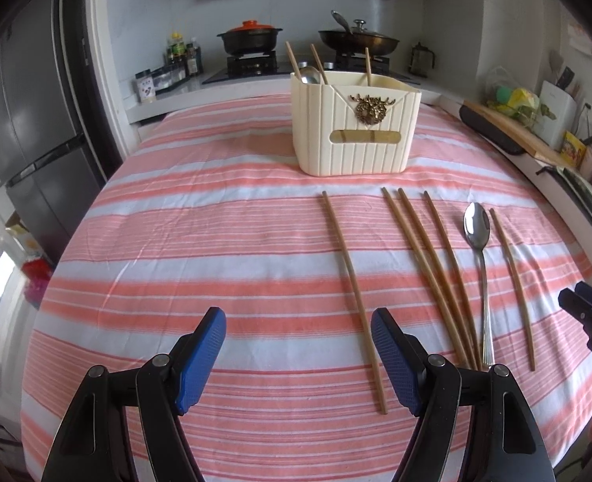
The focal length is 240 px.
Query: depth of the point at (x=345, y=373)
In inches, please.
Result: 6.0 inches
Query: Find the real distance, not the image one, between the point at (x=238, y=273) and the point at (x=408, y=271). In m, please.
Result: 0.157 meters
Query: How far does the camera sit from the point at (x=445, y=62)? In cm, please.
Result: 73.5 centimeters
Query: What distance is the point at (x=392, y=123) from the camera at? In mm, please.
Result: 264 millimeters
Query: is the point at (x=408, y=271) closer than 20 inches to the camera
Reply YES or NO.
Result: YES
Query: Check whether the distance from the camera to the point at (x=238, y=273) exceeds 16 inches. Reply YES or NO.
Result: NO
